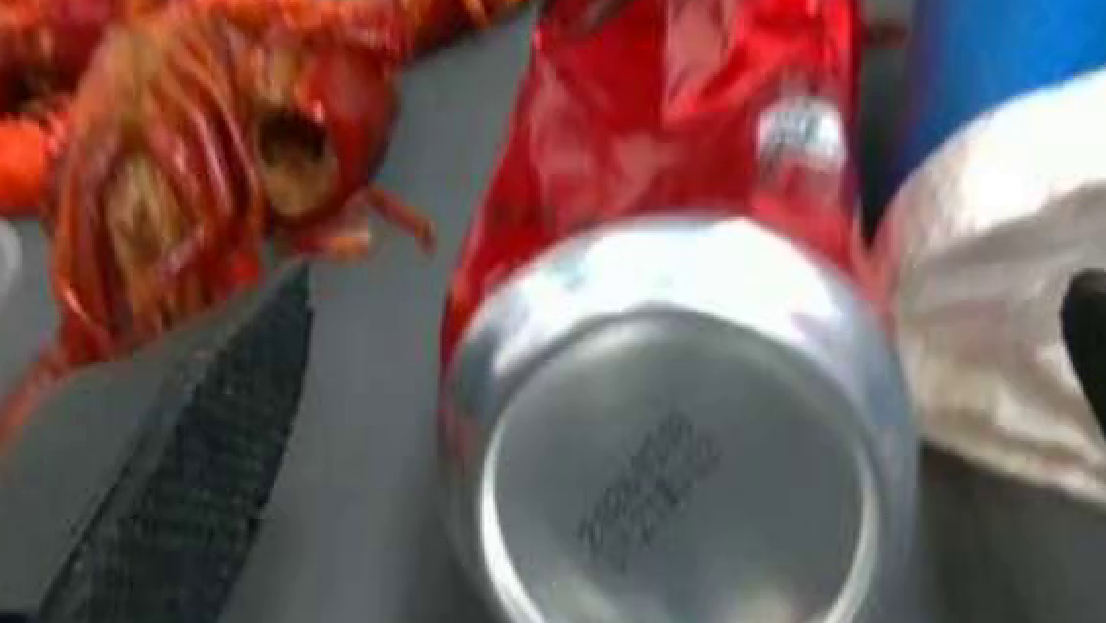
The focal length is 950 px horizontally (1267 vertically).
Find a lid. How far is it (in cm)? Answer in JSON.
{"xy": [678, 426], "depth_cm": 10.9}
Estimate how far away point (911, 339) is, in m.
0.144
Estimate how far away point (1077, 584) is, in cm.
13.4
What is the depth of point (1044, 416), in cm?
14.0
